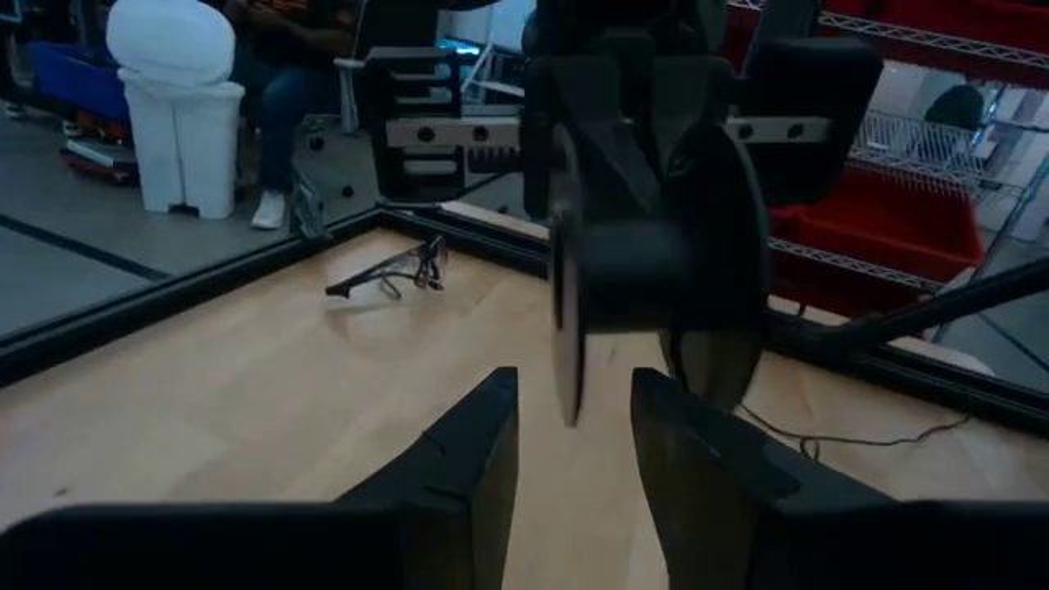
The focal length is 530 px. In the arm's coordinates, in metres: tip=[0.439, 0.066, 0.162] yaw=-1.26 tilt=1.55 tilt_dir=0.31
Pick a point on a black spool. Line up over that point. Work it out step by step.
Black spool: pixel (656, 271)
Spot straight below the gripper: below the picture
Gap right in the picture ≈ 0.012 m
Gap up in the picture ≈ 0.014 m
Picture right, in the arm's axes = (cos(yaw), sin(yaw)) = (cos(-1.26), sin(-1.26)) = (0.306, -0.952)
Picture up, in the arm's axes = (-sin(yaw), cos(yaw)) = (0.952, 0.306)
Move = gap right · picture right + gap up · picture up = 0.012 · (0.306, -0.952) + 0.014 · (0.952, 0.306) = (0.017, -0.007) m
Target = tip + move = (0.439, 0.066) + (0.017, -0.007) = (0.456, 0.059) m
Length of the move = √(0.017² + (-0.007)²) = 0.018 m
Already lined up (within 0.02 m)? 0.018 < 0.02, so yes
